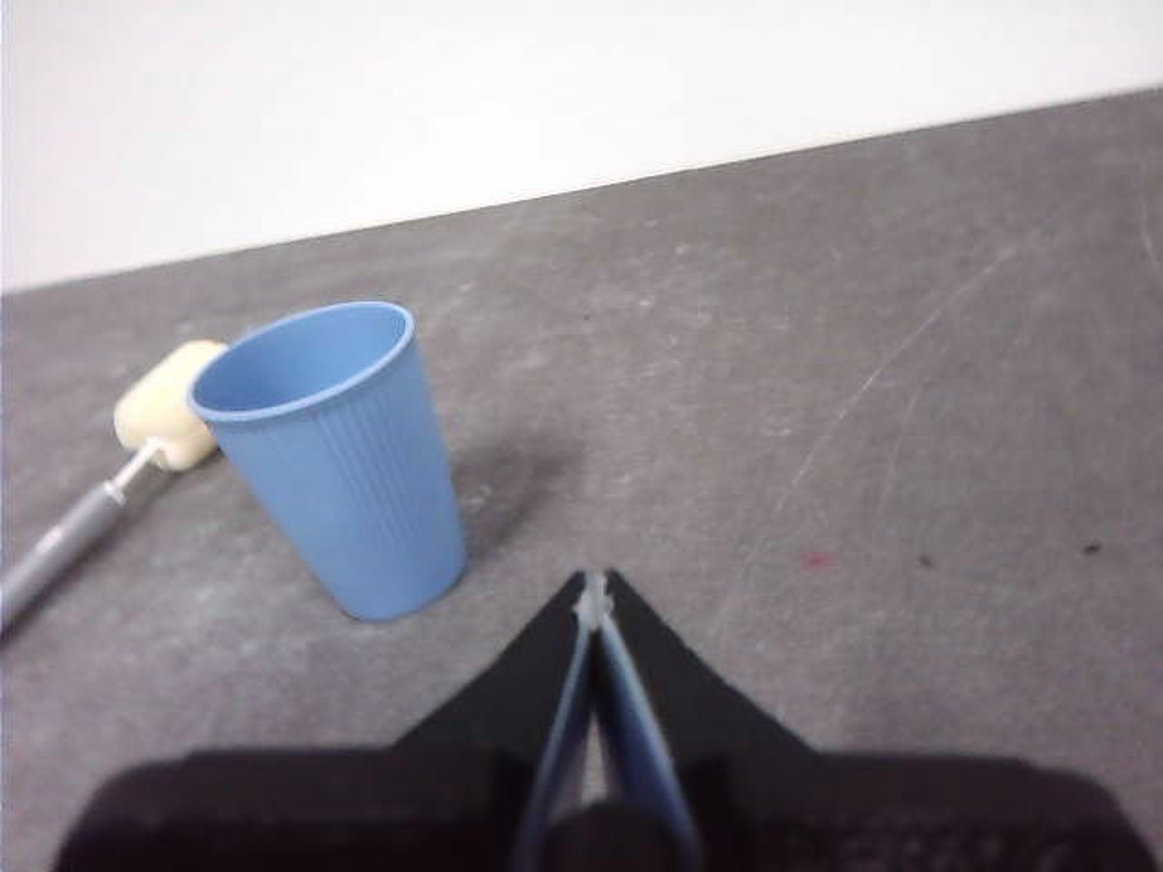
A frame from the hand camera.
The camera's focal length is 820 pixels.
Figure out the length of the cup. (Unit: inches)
4.9 in.
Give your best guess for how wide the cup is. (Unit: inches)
2.7 in.
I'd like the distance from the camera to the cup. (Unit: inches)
10.9 in.
